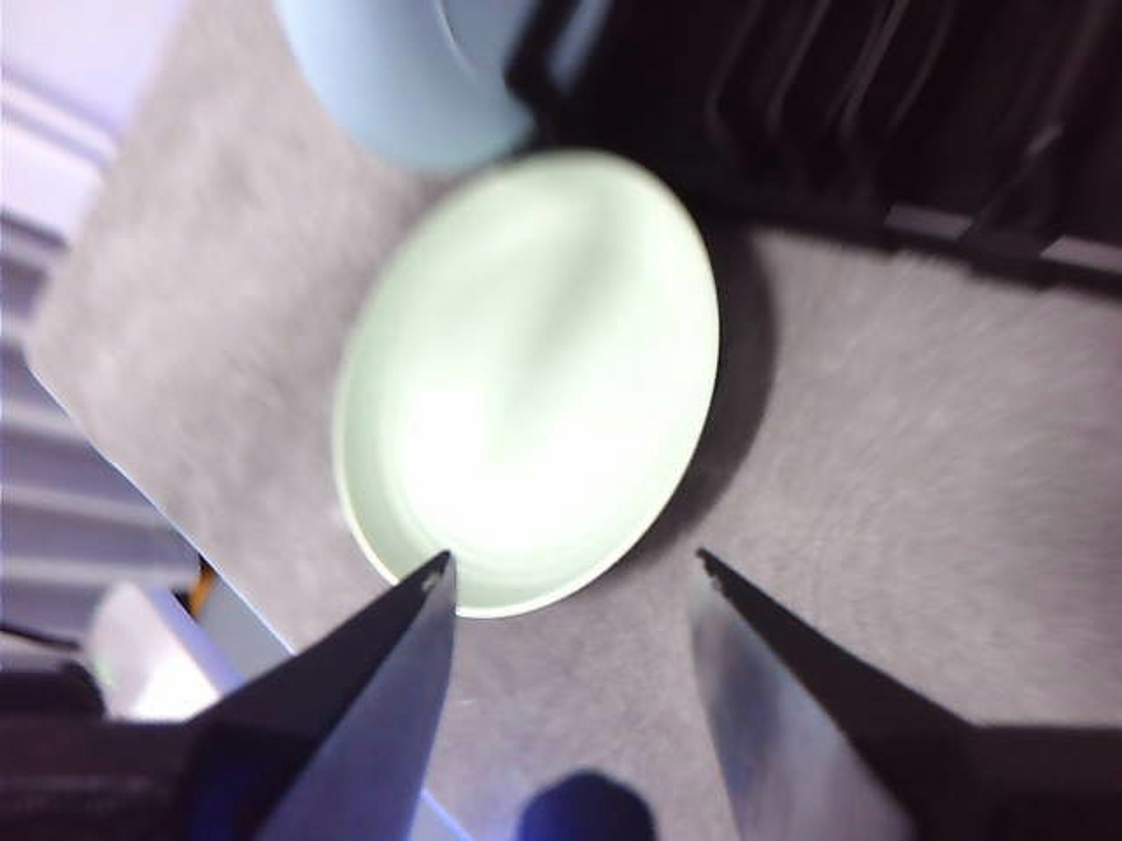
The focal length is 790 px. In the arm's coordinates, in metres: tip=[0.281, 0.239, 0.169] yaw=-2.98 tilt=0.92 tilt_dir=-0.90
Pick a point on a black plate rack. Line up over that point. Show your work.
Black plate rack: at (844, 106)
Spot straight below the gripper: (828, 661)
Offset right in the image ≈ 0.042 m
Offset up in the image ≈ 0.142 m
Image right, in the arm's axes = (cos(yaw), sin(yaw)) = (cos(-2.98), sin(-2.98)) = (-0.987, -0.161)
Image up, in the arm's axes = (-sin(yaw), cos(yaw)) = (0.161, -0.987)
Move = offset right × image right + offset up × image up = 0.042 × (-0.987, -0.161) + 0.142 × (0.161, -0.987) = (-0.019, -0.147) m
Target = tip + move = (0.281, 0.239) + (-0.019, -0.147) = (0.262, 0.092) m
Length of the move = √((-0.019)² + (-0.147)²) = 0.148 m
Already lined up (within 0.02 m)? 0.148 ≥ 0.02, so no
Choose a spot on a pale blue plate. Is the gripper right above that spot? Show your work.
Pale blue plate: at (404, 79)
Spot straight below the gripper: (828, 661)
Offset right in the image ≈ -0.100 m
Offset up in the image ≈ 0.197 m
Image right, in the arm's axes = (cos(yaw), sin(yaw)) = (cos(-2.98), sin(-2.98)) = (-0.987, -0.161)
Image up, in the arm's axes = (-sin(yaw), cos(yaw)) = (0.161, -0.987)
Move = offset right × image right + offset up × image up = -0.100 × (-0.987, -0.161) + 0.197 × (0.161, -0.987) = (0.130, -0.178) m
Target = tip + move = (0.281, 0.239) + (0.130, -0.178) = (0.411, 0.061) m
Length of the move = √(0.130² + (-0.178)²) = 0.220 m
Lined up (within 0.02 m)? 0.220 ≥ 0.02, so no
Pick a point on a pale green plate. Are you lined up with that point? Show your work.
Pale green plate: at (526, 377)
Spot straight below the gripper: (828, 661)
Offset right in the image ≈ -0.118 m
Offset up in the image ≈ 0.126 m
Image right, in the arm's axes = (cos(yaw), sin(yaw)) = (cos(-2.98), sin(-2.98)) = (-0.987, -0.161)
Image up, in the arm's axes = (-sin(yaw), cos(yaw)) = (0.161, -0.987)
Move = offset right × image right + offset up × image up = -0.118 × (-0.987, -0.161) + 0.126 × (0.161, -0.987) = (0.137, -0.105) m
Target = tip + move = (0.281, 0.239) + (0.137, -0.105) = (0.418, 0.134) m
Length of the move = √(0.137² + (-0.105)²) = 0.173 m
Lined up (within 0.02 m)? 0.173 ≥ 0.02, so no
